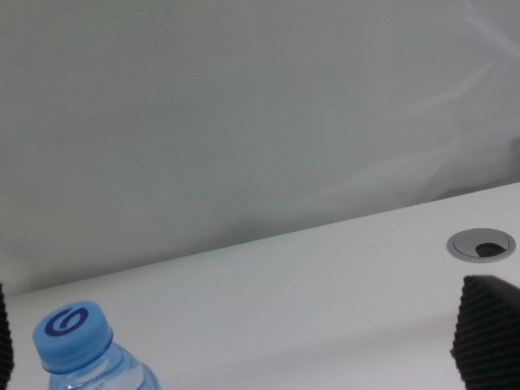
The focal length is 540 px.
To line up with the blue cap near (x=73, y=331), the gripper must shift left.
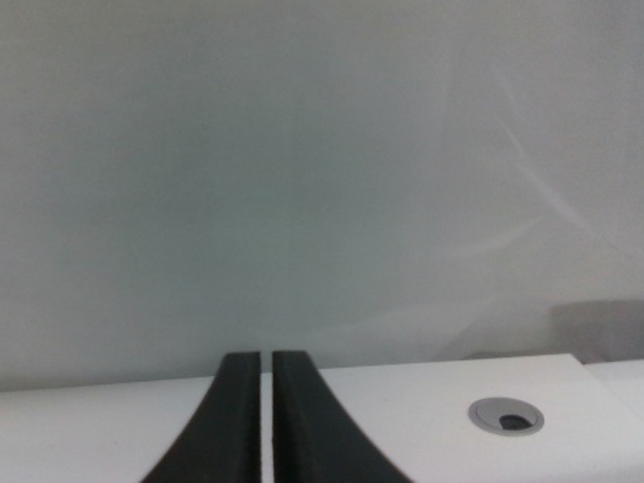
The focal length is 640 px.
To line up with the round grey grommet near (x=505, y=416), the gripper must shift right.
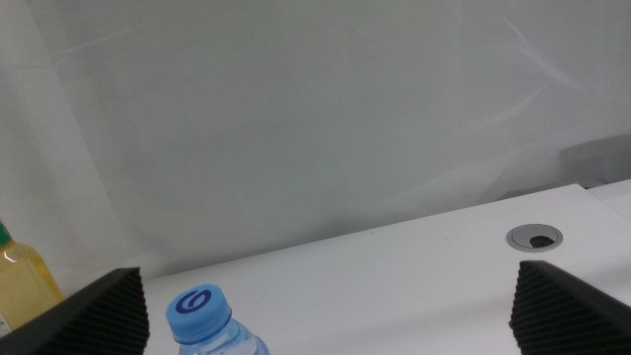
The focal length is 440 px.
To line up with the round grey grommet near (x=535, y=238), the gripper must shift right.
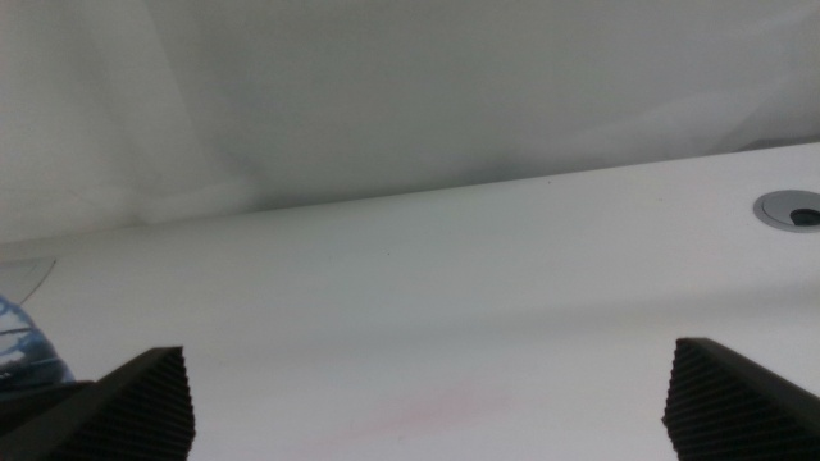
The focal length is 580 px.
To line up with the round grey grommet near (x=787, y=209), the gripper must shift right.
